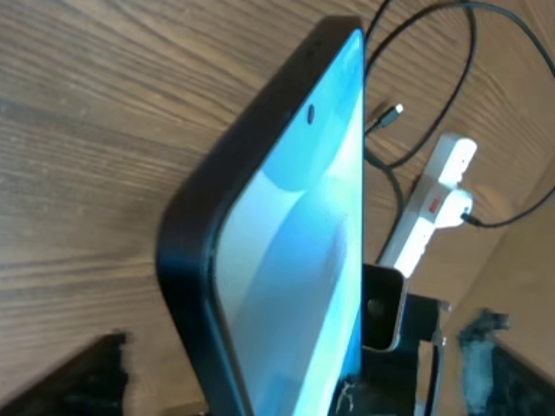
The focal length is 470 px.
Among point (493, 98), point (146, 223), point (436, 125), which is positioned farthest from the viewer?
point (493, 98)

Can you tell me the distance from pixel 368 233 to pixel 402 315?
333mm

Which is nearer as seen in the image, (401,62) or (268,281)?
(268,281)

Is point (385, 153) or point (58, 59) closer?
point (58, 59)

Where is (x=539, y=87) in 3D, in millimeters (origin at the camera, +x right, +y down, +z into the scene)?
(378, -174, 664)

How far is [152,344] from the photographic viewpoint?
42.3cm

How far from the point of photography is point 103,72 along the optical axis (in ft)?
0.899

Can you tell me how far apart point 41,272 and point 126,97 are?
13.3cm

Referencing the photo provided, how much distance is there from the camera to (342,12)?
36.5cm

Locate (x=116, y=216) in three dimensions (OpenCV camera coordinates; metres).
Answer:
(-0.114, 0.006, 0.331)

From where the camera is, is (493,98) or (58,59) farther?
(493,98)

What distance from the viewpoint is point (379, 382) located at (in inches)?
8.83

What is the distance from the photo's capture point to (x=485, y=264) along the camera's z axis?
0.919 m

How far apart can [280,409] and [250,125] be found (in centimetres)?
5.8

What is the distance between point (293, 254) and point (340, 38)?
4.3 cm

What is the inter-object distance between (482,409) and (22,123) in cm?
26.5

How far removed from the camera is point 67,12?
246 mm

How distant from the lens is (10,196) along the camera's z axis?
27.7cm

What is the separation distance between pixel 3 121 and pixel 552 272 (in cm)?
89.3

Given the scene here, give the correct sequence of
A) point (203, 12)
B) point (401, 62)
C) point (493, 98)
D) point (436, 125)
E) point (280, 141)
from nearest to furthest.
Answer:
1. point (280, 141)
2. point (203, 12)
3. point (401, 62)
4. point (436, 125)
5. point (493, 98)

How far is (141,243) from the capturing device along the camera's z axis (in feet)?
1.174

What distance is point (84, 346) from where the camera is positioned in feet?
1.224

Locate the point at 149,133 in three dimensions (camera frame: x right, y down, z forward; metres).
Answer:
(-0.086, -0.050, 0.314)
